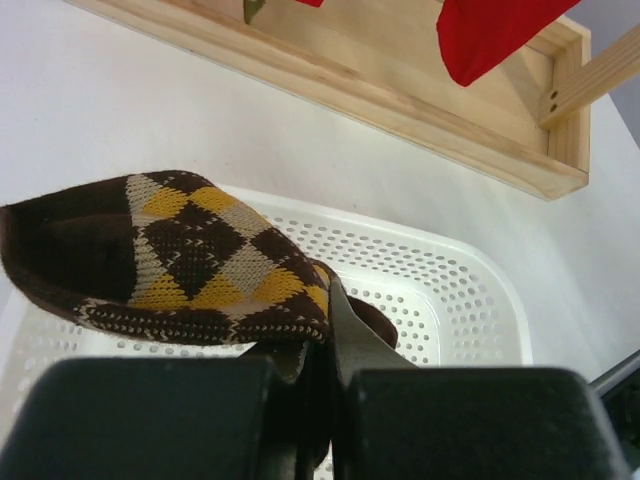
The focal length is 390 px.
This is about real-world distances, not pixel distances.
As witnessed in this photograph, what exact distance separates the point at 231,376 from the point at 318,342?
0.059 meters

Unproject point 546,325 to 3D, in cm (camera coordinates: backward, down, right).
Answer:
(-42.7, 9.2, 24.2)

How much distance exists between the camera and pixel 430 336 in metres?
0.378

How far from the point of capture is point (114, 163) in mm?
340

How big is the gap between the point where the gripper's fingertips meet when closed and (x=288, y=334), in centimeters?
5.7

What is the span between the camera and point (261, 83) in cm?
40.3

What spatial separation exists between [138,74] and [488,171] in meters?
0.380

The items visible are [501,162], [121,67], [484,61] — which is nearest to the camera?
[484,61]

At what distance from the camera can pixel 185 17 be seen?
348mm

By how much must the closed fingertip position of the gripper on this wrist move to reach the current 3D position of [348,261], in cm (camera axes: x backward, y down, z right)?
(-20.5, -0.1, 2.2)

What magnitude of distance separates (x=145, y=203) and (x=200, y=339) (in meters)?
0.054

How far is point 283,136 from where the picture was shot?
1.293 feet

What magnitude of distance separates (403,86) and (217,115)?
21.5 centimetres

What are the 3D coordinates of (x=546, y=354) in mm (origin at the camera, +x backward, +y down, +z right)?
(-417, 121, 237)

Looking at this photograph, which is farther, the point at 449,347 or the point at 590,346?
the point at 590,346

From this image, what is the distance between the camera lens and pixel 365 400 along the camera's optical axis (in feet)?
0.112

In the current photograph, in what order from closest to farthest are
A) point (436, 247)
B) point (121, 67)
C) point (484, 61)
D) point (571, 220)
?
1. point (484, 61)
2. point (436, 247)
3. point (121, 67)
4. point (571, 220)

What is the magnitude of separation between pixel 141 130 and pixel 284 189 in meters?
0.140

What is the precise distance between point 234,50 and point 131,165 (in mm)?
145

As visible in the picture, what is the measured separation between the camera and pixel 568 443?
0.098 feet

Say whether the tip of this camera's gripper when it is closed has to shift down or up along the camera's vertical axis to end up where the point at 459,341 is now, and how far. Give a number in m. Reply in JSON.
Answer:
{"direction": "down", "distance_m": 0.075}

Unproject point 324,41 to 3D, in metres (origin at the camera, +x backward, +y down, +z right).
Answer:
(-0.435, -0.223, -0.001)

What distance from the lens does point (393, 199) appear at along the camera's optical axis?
412 millimetres

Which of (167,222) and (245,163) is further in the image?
(245,163)

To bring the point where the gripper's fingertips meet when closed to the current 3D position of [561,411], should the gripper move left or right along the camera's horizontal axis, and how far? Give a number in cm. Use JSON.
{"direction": "right", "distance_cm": 2.1}

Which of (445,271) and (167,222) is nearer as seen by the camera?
(167,222)

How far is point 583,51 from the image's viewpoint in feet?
1.614
